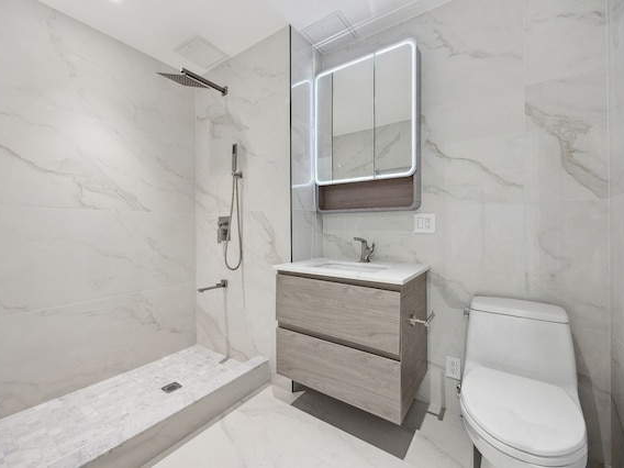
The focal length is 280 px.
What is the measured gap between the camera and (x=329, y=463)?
1.21m

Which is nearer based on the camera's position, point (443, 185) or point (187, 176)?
point (443, 185)

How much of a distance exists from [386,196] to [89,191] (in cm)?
181

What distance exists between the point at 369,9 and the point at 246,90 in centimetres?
91

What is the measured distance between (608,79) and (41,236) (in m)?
2.83

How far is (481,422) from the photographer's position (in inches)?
36.2

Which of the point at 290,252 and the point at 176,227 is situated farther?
the point at 176,227

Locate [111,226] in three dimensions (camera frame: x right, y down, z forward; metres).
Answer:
(-1.30, -0.05, 1.77)

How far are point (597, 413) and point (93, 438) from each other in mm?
2203

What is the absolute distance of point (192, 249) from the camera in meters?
2.26

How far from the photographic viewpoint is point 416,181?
1.58m

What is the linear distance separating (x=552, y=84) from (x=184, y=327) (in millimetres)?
2694

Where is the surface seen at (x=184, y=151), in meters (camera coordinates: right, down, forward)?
(-1.02, -0.66, 2.19)

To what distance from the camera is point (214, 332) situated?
2.16 m

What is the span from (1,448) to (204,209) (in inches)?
63.4

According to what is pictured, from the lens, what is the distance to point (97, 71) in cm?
170

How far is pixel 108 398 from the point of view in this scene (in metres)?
1.55

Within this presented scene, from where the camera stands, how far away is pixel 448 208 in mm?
1554

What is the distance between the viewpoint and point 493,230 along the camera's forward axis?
1447 mm

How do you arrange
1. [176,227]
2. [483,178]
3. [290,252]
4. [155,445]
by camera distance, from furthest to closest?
[176,227], [290,252], [483,178], [155,445]

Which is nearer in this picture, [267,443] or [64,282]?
[267,443]

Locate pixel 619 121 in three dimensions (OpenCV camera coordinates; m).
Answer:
(1.20, -0.44, 1.14)

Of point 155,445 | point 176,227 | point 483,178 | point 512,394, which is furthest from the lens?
point 176,227
